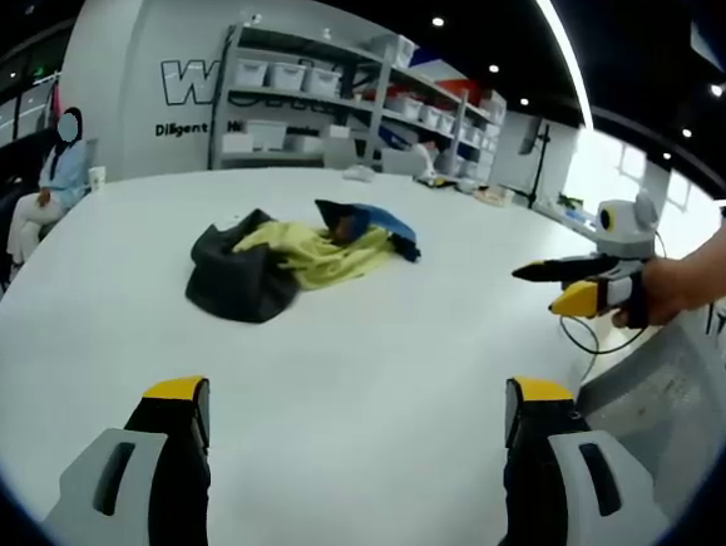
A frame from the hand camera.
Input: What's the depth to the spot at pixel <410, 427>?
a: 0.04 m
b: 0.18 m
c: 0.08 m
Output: b
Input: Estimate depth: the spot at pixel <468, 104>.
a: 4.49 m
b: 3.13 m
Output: b
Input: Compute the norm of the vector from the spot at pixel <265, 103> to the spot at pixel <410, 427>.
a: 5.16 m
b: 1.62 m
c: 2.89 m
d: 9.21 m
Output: c
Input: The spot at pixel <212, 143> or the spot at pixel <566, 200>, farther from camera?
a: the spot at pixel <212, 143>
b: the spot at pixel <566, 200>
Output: b
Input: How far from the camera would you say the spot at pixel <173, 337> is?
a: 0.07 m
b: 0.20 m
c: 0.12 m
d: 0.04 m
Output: b
